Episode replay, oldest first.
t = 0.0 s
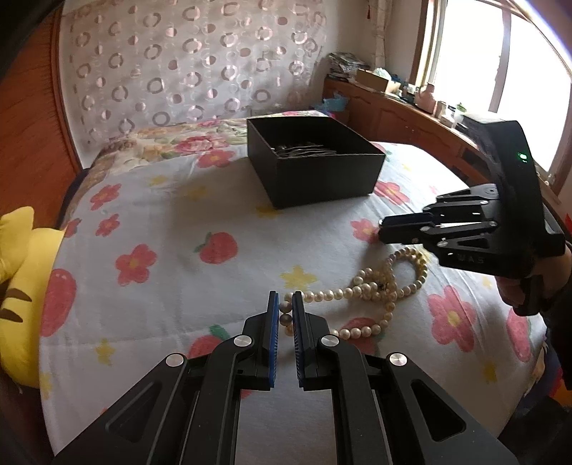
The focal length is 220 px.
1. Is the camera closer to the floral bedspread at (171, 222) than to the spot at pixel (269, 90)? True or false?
True.
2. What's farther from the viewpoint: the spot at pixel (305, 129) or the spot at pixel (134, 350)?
spot at pixel (305, 129)
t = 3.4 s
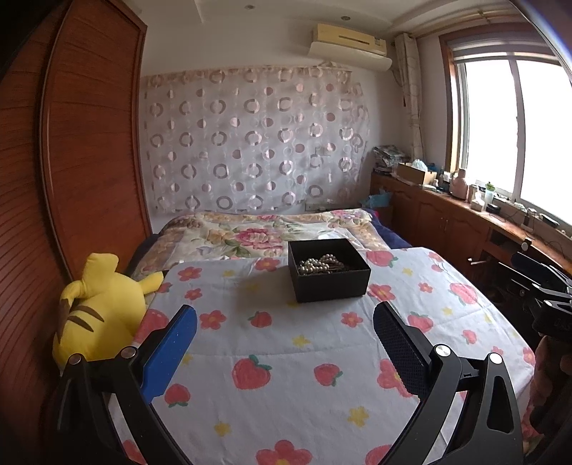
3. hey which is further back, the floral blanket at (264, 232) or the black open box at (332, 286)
floral blanket
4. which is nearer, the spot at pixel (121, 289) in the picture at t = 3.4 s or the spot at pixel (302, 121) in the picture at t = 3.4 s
spot at pixel (121, 289) in the picture at t = 3.4 s
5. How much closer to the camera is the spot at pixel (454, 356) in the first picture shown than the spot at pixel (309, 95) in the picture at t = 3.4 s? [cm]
166.5
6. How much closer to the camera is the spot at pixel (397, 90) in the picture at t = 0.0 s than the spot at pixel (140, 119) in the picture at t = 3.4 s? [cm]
25.3
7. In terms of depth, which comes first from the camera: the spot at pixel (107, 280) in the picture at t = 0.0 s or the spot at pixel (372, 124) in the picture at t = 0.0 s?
spot at pixel (107, 280) in the picture at t = 0.0 s
